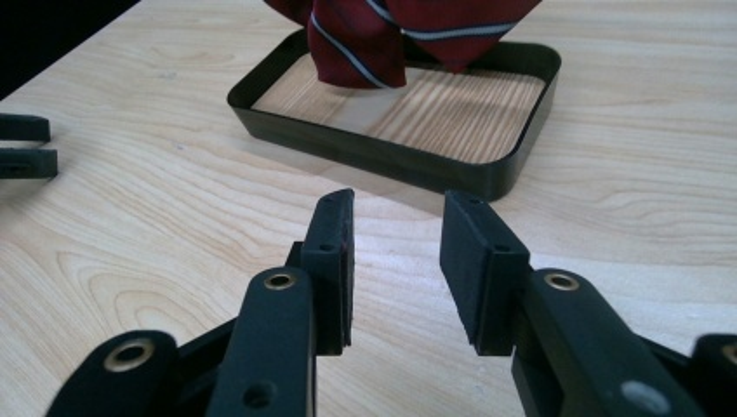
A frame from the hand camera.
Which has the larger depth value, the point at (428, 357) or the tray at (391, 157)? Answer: tray at (391, 157)
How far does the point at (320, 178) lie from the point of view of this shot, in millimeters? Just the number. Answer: 234
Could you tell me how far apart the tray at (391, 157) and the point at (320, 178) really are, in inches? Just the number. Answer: 2.1
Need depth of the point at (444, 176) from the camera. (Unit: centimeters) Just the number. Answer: 18.8
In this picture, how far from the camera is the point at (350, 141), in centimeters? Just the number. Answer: 21.1
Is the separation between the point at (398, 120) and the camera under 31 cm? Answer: Yep
